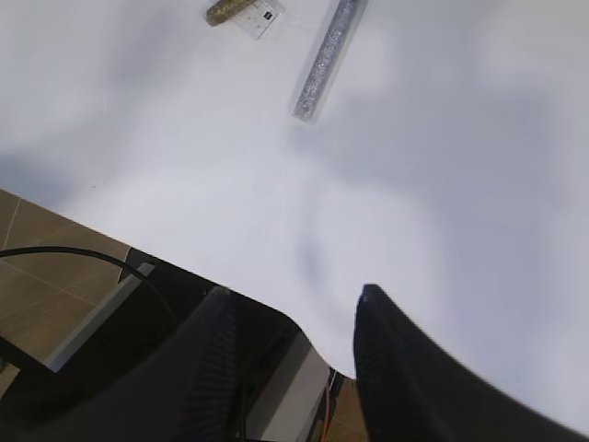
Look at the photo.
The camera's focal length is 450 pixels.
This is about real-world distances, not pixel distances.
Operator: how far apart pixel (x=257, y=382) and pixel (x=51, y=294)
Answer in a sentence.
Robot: Measured point to point, pixel (x=257, y=382) and pixel (x=51, y=294) are 82.2 cm apart.
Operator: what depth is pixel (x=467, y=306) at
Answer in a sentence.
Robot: Looking through the camera, pixel (x=467, y=306) is about 32.8 cm away.
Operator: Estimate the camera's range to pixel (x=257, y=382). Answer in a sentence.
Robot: In camera coordinates, pixel (x=257, y=382) has a depth of 74.7 cm.
